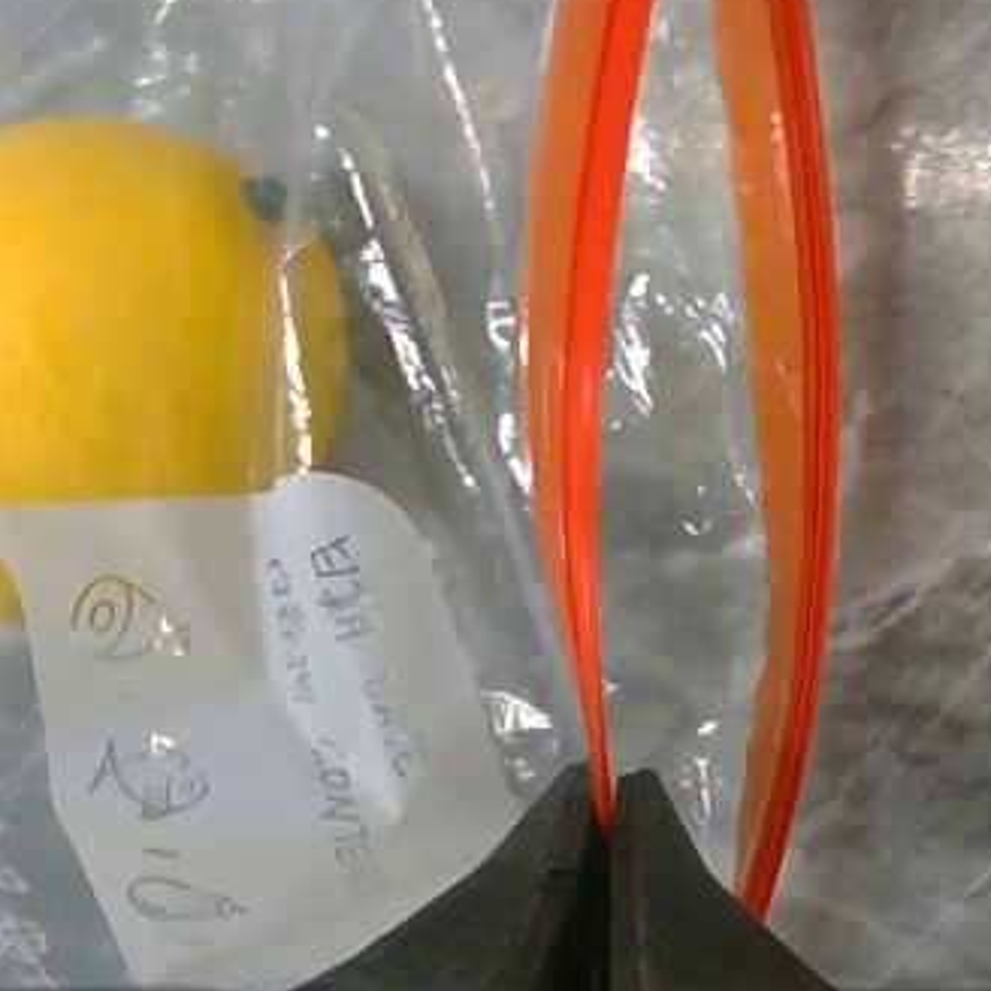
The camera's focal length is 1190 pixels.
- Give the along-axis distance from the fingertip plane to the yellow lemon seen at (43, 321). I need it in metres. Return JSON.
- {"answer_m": 0.044}
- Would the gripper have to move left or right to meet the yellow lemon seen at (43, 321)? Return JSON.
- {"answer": "left"}
